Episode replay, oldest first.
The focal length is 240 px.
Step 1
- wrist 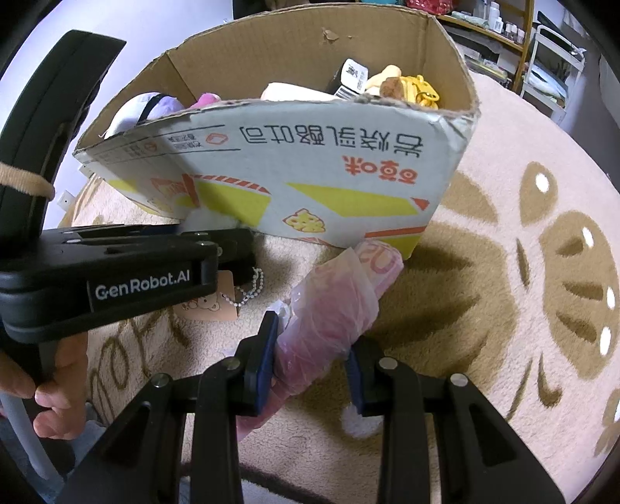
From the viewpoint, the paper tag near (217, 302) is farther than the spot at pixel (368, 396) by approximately 9cm.
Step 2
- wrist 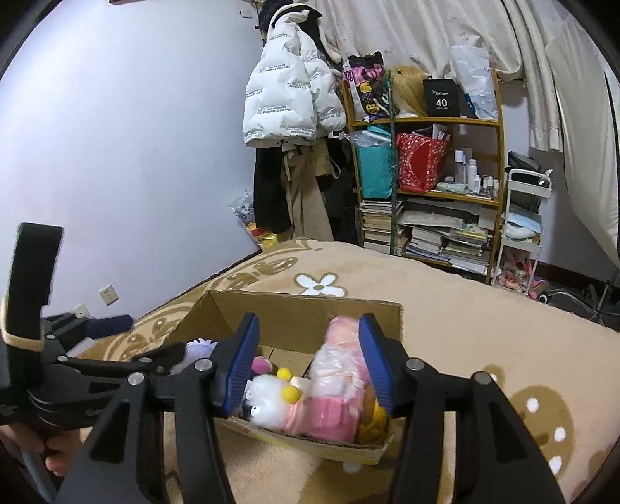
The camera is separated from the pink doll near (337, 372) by 18cm.
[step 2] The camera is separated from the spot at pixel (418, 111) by 81cm.
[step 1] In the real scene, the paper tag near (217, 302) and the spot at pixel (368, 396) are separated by 12cm, point to point.
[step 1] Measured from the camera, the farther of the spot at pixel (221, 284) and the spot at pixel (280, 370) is the spot at pixel (221, 284).
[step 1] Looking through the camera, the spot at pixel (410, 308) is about 14cm away.
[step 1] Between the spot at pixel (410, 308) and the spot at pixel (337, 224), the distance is 7cm.
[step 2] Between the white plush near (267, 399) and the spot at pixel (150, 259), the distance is 117cm.
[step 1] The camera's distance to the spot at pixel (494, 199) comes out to 14cm.
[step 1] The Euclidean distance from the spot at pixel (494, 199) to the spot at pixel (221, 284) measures 22cm.
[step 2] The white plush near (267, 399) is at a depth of 18cm.
